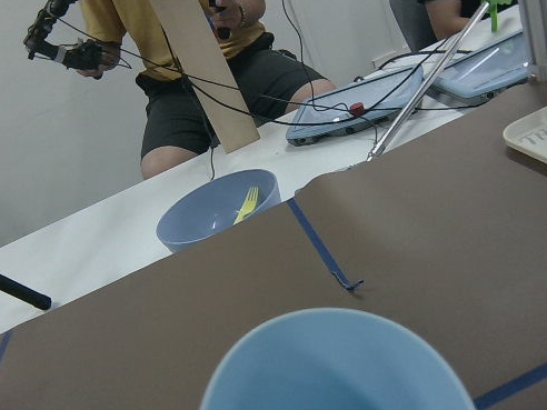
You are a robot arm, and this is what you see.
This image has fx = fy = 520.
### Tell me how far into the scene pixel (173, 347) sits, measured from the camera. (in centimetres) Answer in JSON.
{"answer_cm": 50.4}

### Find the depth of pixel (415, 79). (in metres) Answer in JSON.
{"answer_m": 1.074}

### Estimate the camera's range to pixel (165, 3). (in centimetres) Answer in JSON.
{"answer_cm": 111.1}

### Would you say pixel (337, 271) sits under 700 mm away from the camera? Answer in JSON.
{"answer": true}

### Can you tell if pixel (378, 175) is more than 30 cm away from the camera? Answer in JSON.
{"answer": true}

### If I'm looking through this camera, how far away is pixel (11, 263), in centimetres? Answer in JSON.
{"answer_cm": 118.8}

